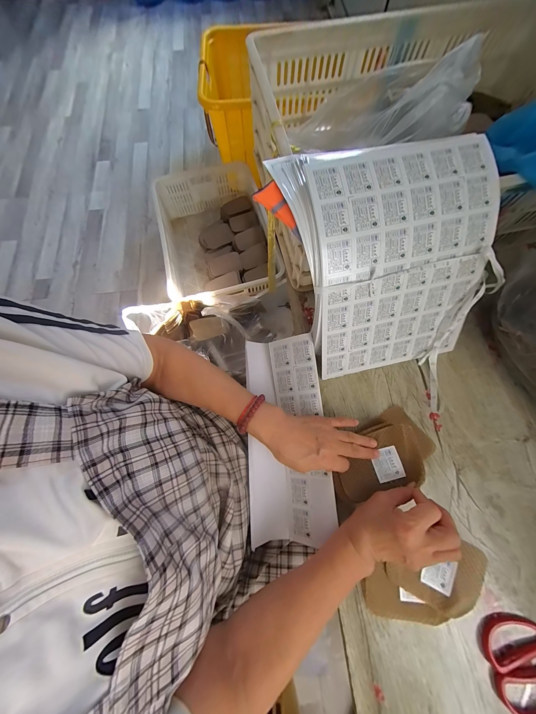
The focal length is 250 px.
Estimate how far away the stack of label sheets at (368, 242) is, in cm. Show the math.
Edge pixels: (371, 148), (418, 359)
Real span ≈ 33.0 cm
Apparent span = √((418 - 371)² + (359 - 148)²) = 216 px
Depth = focal length · real span / apparent span = 250 · 33.0 / 216 = 38.2 cm
